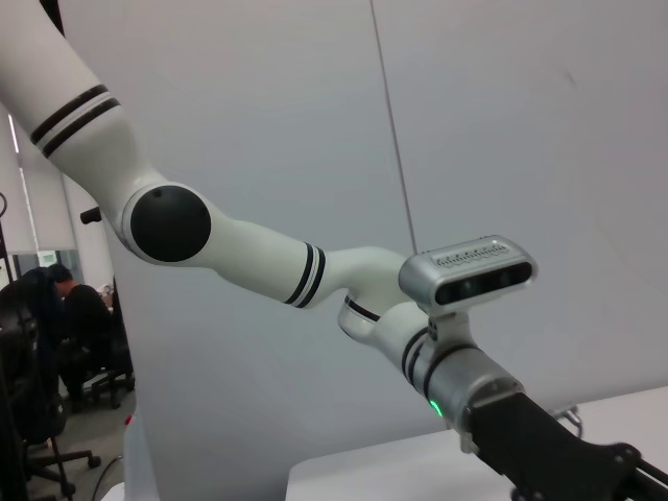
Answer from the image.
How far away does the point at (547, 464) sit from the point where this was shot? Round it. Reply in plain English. From the viewpoint of this photo, the point at (547, 464) is 15 in away.
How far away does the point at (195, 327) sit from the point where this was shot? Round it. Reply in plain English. From the viewpoint of this photo, the point at (195, 327) is 32 in away.
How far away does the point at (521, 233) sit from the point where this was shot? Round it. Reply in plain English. From the viewpoint of this photo, the point at (521, 233) is 33 in away.
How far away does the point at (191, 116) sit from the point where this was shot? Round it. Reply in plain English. From the viewpoint of this photo, the point at (191, 116) is 32 in away.
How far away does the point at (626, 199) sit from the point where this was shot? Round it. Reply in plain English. From the viewpoint of this photo, the point at (626, 199) is 33 in away.
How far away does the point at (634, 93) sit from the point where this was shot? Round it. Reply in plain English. From the viewpoint of this photo, the point at (634, 93) is 33 in away.
